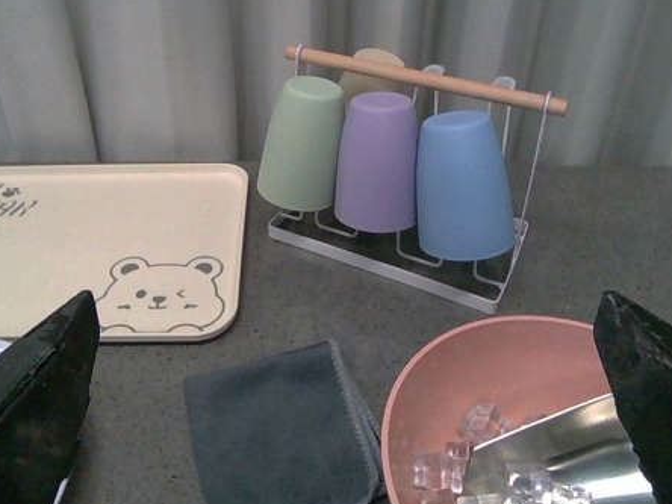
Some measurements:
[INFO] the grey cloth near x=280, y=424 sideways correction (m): 0.011 left
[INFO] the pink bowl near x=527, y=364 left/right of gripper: right
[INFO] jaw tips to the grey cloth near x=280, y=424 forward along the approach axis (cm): 20.0
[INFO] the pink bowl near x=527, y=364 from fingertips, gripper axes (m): 0.148 right, 0.232 down, 0.197 forward
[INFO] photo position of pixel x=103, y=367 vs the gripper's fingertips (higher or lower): lower
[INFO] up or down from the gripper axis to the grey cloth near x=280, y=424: down
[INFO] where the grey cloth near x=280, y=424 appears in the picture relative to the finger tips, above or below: below
